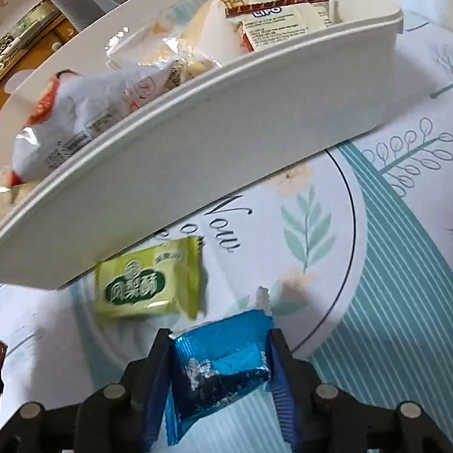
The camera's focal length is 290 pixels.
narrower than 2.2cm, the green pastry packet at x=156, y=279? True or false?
False
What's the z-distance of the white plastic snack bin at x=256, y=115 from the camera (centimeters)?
Around 13.0cm.
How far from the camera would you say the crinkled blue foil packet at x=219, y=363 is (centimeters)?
I'd estimate 10.3cm.
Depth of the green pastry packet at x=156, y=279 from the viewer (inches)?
Maybe 6.6in.
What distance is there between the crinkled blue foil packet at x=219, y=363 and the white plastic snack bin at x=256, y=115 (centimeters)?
Roughly 11.5cm.
